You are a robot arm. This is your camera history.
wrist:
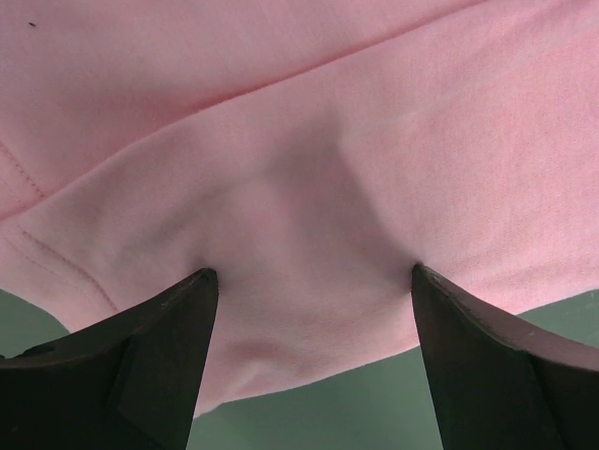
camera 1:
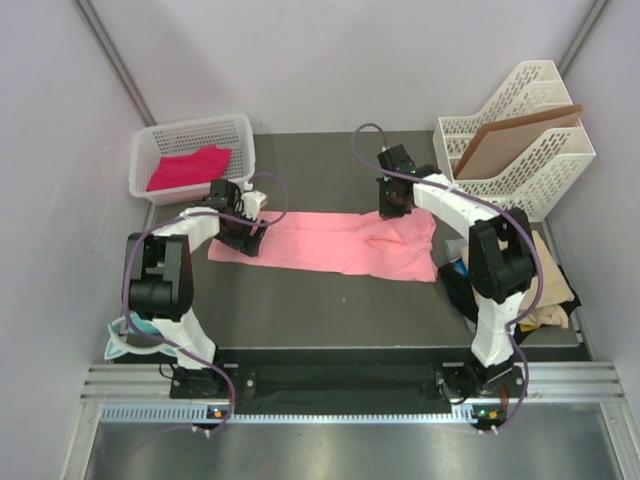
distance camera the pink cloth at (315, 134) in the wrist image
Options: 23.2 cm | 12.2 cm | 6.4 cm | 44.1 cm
12.2 cm
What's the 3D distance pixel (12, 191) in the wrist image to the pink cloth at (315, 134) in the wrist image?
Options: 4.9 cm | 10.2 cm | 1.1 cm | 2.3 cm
10.2 cm
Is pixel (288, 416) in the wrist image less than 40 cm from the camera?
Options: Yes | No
Yes
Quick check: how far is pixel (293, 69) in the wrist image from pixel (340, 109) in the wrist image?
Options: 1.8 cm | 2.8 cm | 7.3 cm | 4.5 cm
1.8 cm
